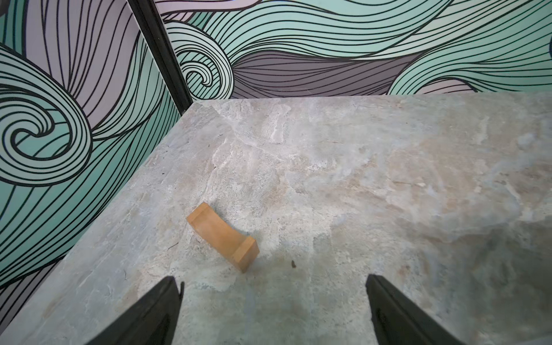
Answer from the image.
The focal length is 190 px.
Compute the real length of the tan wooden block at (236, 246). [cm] around 7.7 centimetres
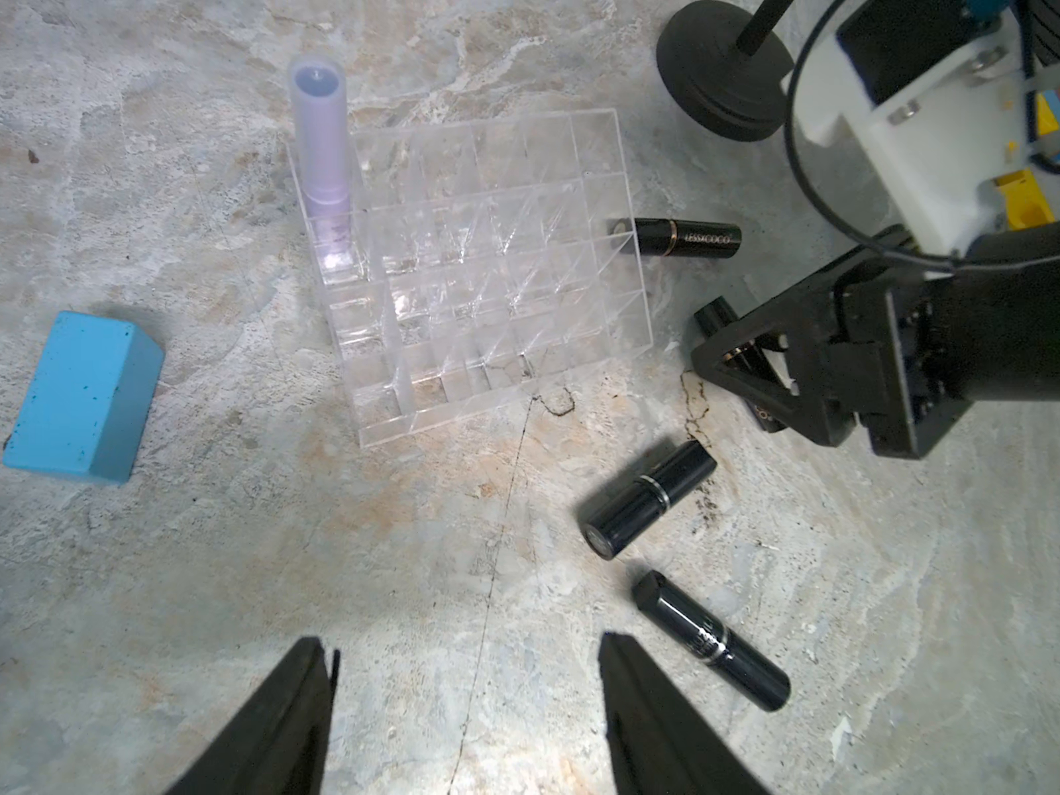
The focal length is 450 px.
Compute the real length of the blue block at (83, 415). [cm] around 5.7 centimetres
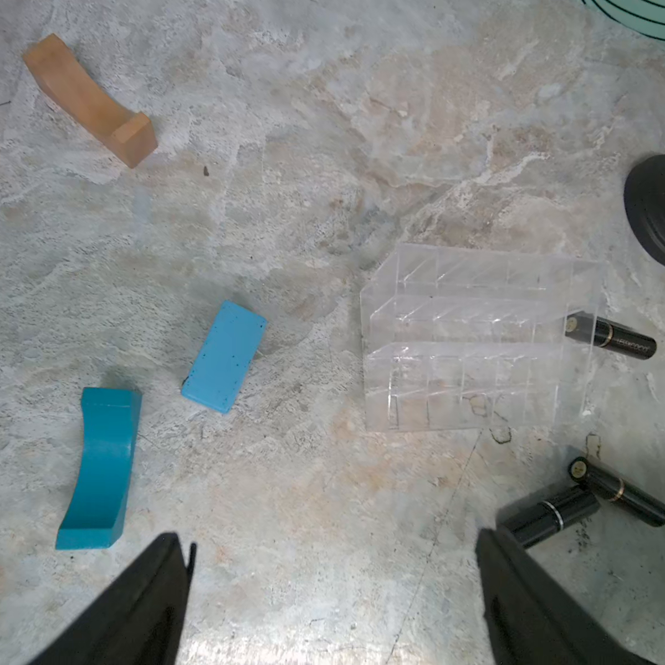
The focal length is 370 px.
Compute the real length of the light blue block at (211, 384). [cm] around 5.6 centimetres
